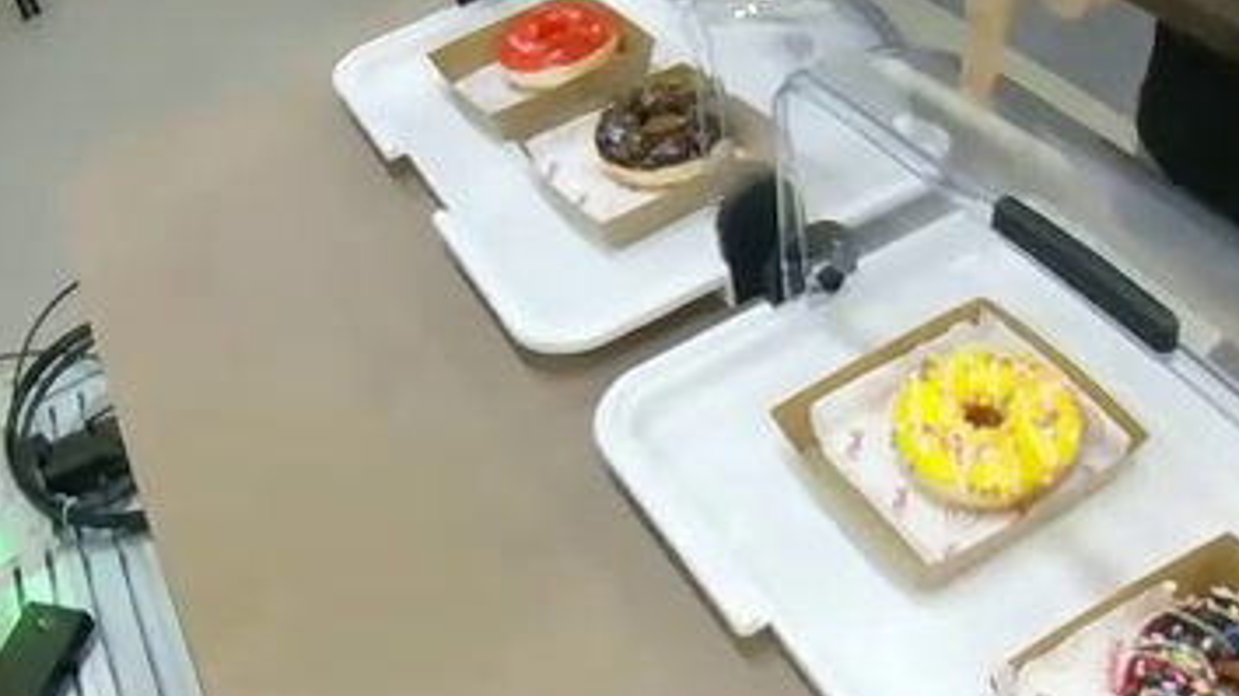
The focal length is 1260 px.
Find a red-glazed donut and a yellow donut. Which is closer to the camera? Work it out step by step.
Red-glazed donut: pixel (561, 40), depth ≈ 93.1 cm
Yellow donut: pixel (988, 428), depth ≈ 61.9 cm
Compare the depths: 61.9 < 93.1
Closer to the camera: yellow donut
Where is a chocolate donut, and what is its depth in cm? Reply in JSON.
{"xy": [1230, 690], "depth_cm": 46.7}
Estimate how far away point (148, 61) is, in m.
3.191
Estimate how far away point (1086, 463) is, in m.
0.599
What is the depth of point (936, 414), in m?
0.607
